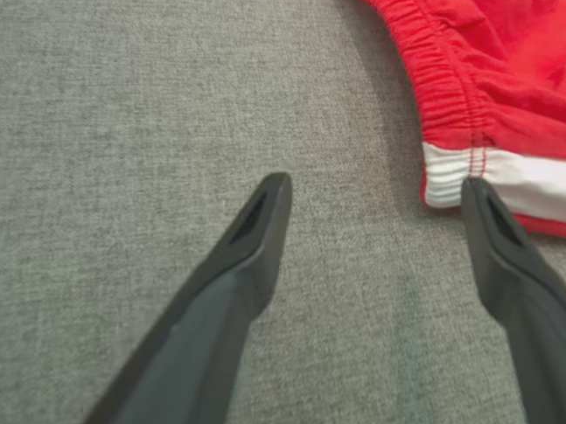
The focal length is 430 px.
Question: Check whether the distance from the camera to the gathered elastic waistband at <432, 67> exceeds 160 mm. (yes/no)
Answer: No

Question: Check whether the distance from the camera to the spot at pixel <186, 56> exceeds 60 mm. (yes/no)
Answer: Yes

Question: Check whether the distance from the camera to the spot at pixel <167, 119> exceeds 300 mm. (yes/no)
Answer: No

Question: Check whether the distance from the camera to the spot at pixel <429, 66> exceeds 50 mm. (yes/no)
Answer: Yes

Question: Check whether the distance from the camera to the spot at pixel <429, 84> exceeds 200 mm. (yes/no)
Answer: No

